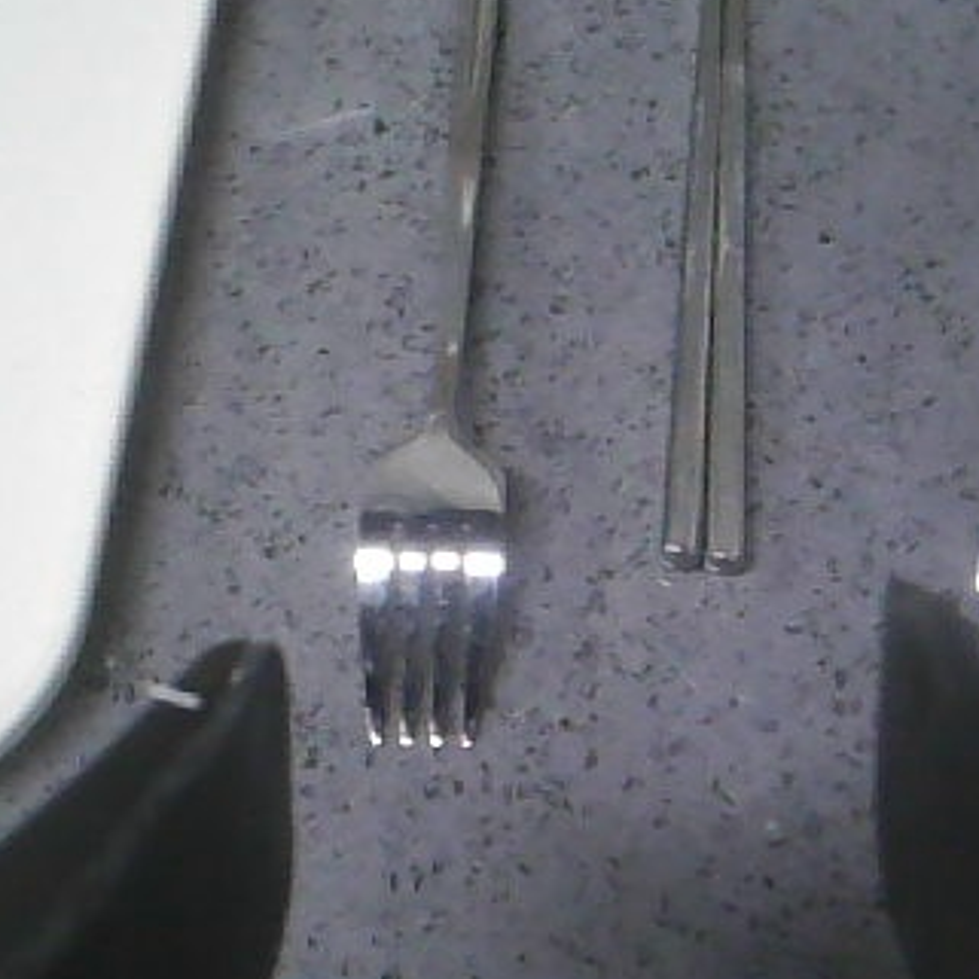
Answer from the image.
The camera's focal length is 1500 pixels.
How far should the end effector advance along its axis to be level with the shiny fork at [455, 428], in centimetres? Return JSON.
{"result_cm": 14.7}
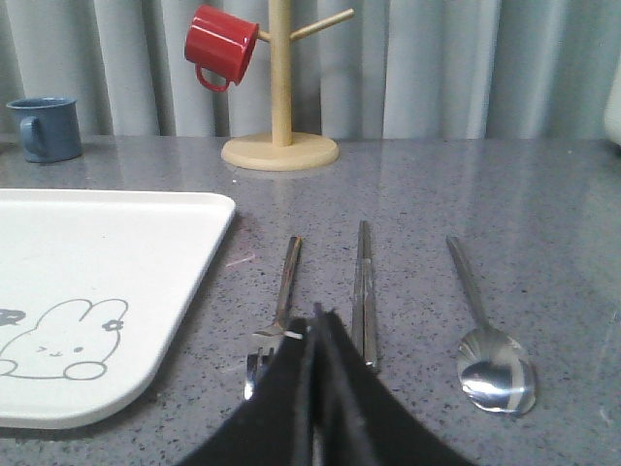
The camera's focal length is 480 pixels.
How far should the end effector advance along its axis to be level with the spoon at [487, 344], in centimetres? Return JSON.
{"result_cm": 12.2}
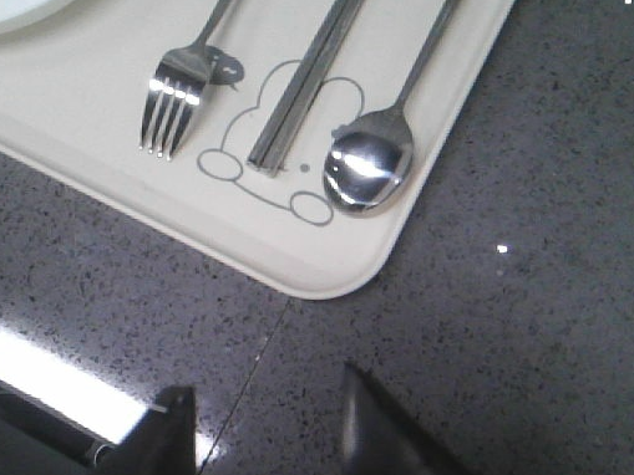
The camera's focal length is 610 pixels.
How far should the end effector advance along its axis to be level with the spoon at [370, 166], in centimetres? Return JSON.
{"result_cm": 17.1}
